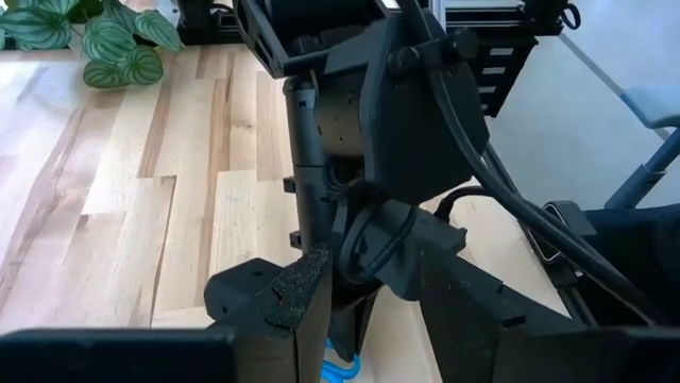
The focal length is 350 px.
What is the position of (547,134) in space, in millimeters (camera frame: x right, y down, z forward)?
(1038, -304, 1733)

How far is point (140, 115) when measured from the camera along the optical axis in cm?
43.9

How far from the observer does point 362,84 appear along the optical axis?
5.51 inches

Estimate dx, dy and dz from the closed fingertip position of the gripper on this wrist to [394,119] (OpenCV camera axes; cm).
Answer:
(1.0, -4.9, 2.7)

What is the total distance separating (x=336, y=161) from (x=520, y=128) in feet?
5.99

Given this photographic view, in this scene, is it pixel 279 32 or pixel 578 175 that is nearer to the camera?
pixel 279 32

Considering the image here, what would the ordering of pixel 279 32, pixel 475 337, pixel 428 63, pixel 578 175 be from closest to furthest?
pixel 475 337 < pixel 428 63 < pixel 279 32 < pixel 578 175

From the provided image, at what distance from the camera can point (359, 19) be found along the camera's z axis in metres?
0.19

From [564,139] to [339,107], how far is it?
1931mm

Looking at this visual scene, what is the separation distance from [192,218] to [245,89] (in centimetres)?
21.9

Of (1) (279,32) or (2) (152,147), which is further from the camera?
(2) (152,147)

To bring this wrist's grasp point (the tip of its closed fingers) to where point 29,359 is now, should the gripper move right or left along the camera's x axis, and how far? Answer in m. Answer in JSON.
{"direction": "left", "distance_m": 0.043}

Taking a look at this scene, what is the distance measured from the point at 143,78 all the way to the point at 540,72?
2.31 meters

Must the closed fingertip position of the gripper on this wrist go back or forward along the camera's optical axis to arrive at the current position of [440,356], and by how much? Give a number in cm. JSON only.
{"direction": "back", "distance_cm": 2.4}

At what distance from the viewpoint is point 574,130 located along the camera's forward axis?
177.2cm

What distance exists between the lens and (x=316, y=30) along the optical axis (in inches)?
7.42

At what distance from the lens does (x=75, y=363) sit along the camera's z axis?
3.6 centimetres

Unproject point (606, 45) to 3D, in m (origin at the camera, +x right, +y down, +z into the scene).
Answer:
(1.799, -1.020, 2.327)

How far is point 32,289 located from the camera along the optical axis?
0.29 m

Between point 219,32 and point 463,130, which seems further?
point 219,32

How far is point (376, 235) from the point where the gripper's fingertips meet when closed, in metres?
0.09

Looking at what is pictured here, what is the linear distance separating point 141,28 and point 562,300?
568 mm

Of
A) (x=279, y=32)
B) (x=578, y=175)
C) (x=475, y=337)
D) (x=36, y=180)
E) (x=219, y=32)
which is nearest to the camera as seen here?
(x=475, y=337)

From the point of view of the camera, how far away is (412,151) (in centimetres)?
14.1

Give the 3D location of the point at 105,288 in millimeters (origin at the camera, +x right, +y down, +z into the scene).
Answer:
(-207, 82, 297)

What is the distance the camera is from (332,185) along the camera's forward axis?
8.08 inches

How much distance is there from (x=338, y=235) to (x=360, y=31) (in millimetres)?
117
